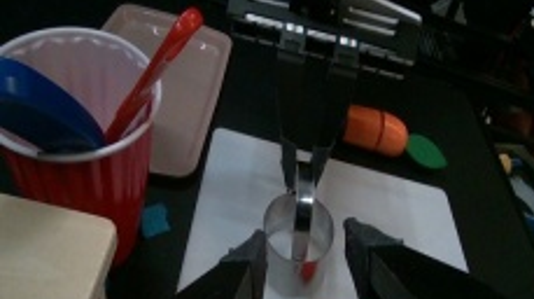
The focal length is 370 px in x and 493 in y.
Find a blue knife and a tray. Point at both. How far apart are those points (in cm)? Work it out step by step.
Blue knife: at (33, 103), depth ≈ 14.2 cm
Tray: at (173, 80), depth ≈ 40.5 cm
Gap across the image ≈ 7.0 cm
Depth gap = 40.5 - 14.2 = 26.3 cm
Straight-line distance = √(gap across the image² + depth gap²) = √(7.0² + 26.3²) = 27.2 cm
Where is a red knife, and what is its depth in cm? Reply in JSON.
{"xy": [159, 59], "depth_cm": 16.5}
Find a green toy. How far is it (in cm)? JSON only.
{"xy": [427, 153], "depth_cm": 43.0}
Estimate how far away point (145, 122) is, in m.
0.212
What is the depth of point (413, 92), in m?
0.529
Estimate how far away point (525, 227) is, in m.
0.418
